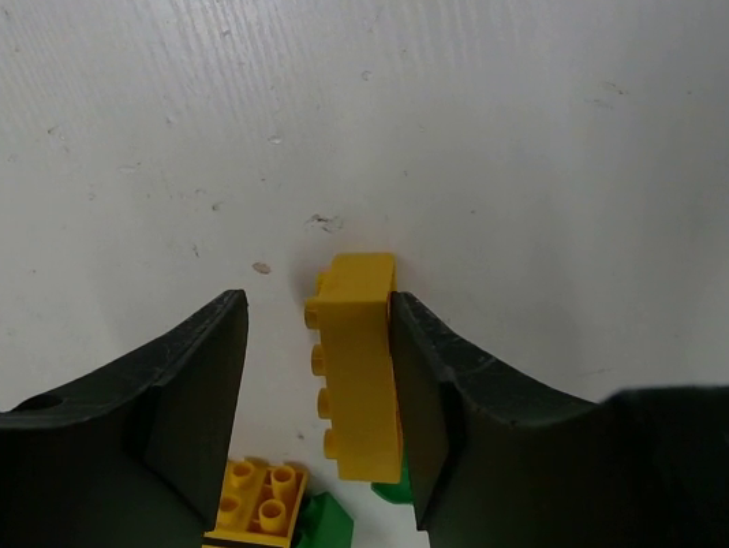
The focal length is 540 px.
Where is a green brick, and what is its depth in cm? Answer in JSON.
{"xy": [329, 530], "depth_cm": 19.8}
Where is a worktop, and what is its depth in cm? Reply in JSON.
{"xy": [305, 73], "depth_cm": 15.0}
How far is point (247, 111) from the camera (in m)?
0.156
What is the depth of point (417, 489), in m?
0.101
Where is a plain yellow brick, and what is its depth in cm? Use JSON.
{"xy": [356, 366], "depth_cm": 14.8}
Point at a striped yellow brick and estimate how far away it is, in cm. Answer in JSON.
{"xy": [253, 510], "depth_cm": 18.9}
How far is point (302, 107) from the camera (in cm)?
15.3
